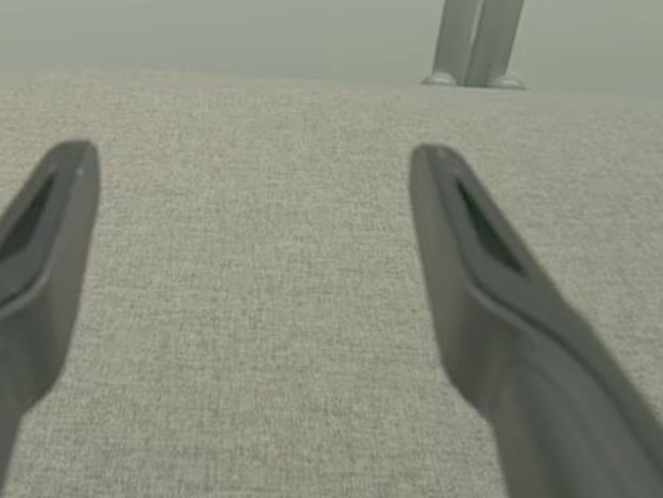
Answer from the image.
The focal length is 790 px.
<question>Looking at this photo, what's the depth of the surface at column 36, row 449? Use meters. Digits only.</question>
<answer>0.247</answer>
<question>How far away does the surface at column 108, row 5 sit from the point where this was shot? Use meters. Digits only.</question>
<answer>0.740</answer>
<question>Guess how far the surface at column 506, row 34 is from the lens. Use meters. Digits only.</question>
<answer>0.793</answer>
<question>How far back from the surface at column 137, row 302 is the surface at column 281, row 103 along the optical axis? Use meters. Digits only.</question>
<answer>0.143</answer>
<question>Tell me the distance from the camera to the surface at column 596, row 217. Use meters. Digits only.</question>
<answer>0.373</answer>
<question>What's the range from the camera to the surface at column 482, row 135? Use meters. Digits only.</question>
<answer>0.431</answer>
